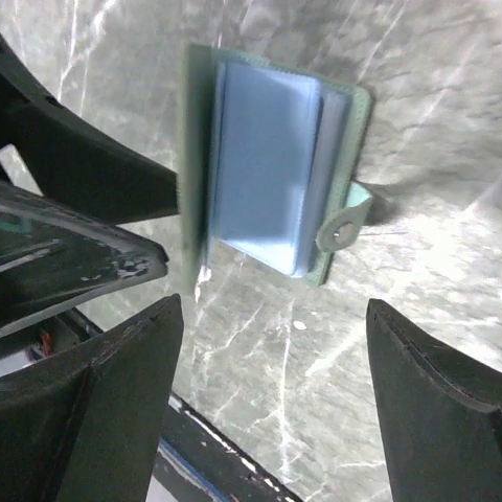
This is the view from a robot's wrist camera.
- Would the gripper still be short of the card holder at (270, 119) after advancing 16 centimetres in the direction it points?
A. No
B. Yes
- A.
